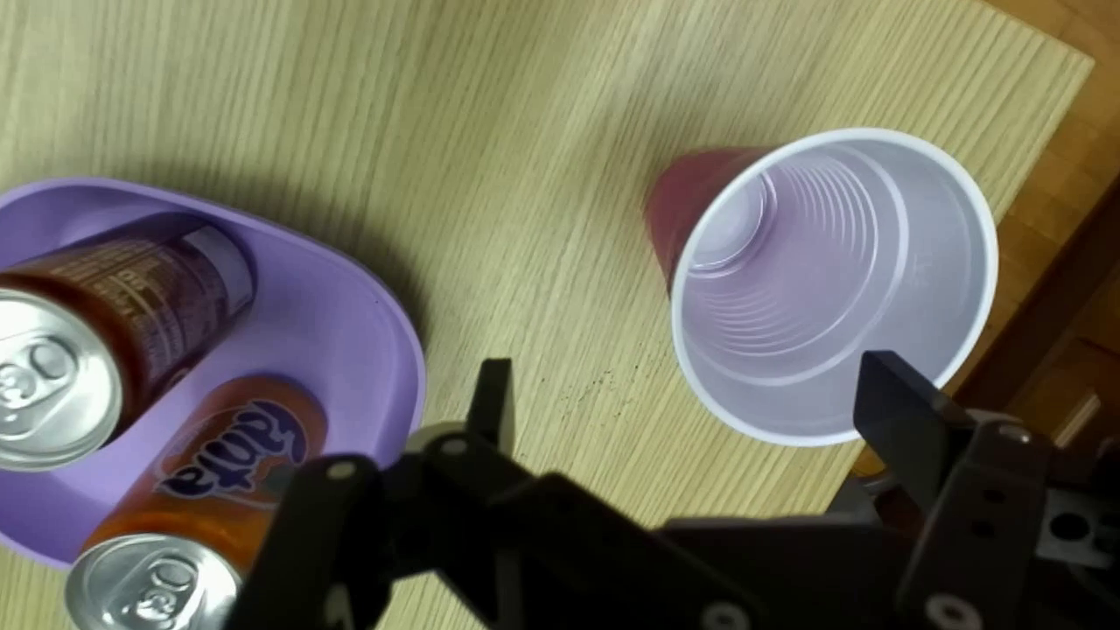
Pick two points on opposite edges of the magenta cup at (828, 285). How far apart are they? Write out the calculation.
Actual size: about 9.2 cm
Edges: (684, 375), (980, 191)
Size in pixels = sqrt((980 - 684)^2 + (375 - 191)^2) = 349 px
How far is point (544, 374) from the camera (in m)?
0.31
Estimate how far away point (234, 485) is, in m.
0.22
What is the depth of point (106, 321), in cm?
17.8
